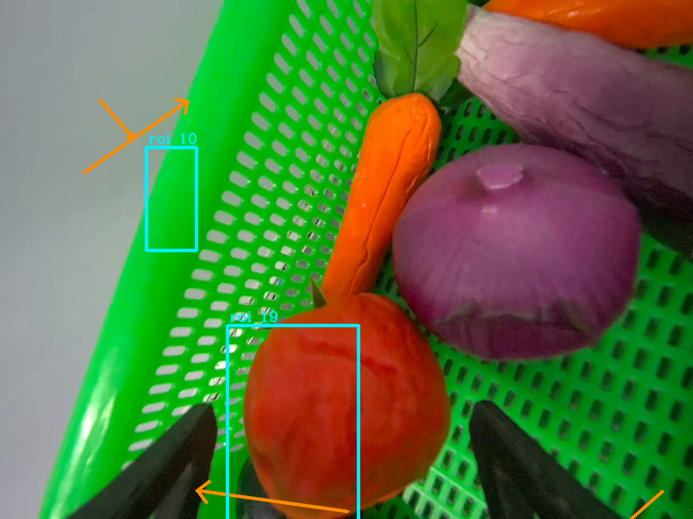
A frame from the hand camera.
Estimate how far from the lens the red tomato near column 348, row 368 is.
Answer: I'd say 8.7cm.
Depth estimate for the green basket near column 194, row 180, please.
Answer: I'd say 9.9cm.
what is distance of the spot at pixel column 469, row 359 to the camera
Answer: Estimated at 13.6cm.
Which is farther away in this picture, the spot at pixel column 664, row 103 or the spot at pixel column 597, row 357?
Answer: The spot at pixel column 597, row 357 is further.
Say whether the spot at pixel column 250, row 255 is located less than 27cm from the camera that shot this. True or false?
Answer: true
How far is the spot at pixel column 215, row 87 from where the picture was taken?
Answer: Depth: 9.8cm.
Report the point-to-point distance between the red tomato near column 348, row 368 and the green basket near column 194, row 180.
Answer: The distance is about 7.8cm.
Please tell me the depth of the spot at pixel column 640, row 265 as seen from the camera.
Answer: Roughly 11.7cm from the viewpoint.
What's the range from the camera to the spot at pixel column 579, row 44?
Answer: Roughly 10.3cm.
